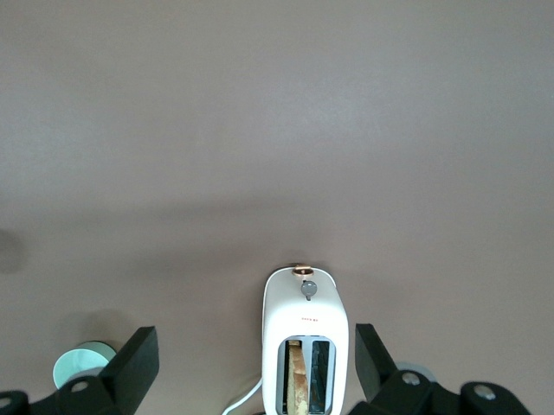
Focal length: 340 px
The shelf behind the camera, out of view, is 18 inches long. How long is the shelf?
The shelf is 18 inches long.

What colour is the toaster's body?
White

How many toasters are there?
There is one toaster.

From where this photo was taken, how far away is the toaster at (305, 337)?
19.7 inches

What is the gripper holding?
Nothing

